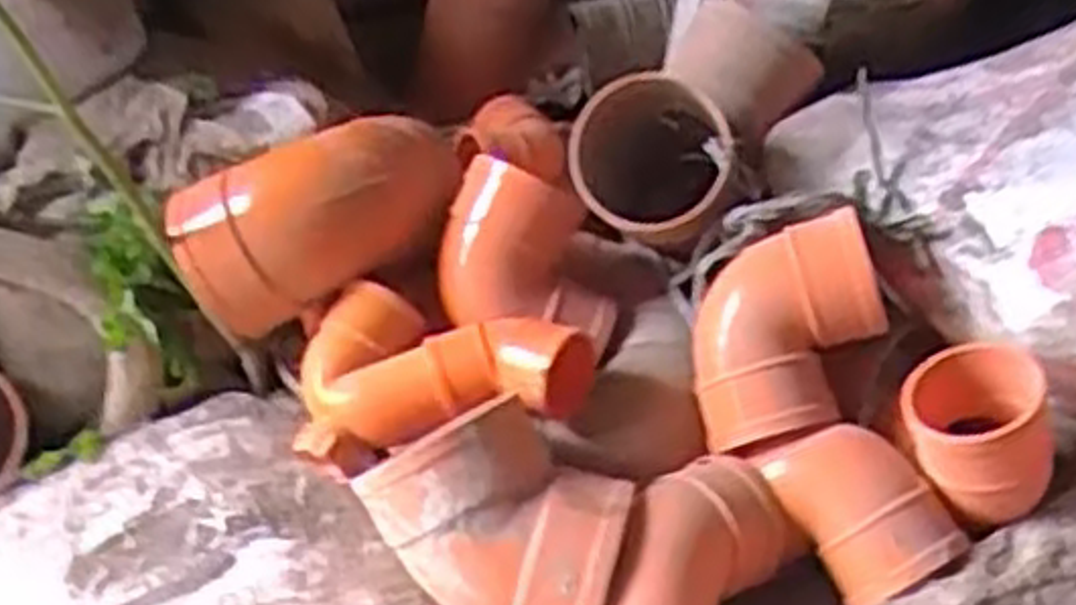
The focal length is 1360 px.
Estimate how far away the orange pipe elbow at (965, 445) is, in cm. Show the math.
Endpoints: (980, 342), (980, 527)
True size: about 12.2 cm
Size in the image = 527 - 342 = 185 px
Distance = focal length * true size / size in the image = 1360 * 12.2 / 185 = 89.7 cm
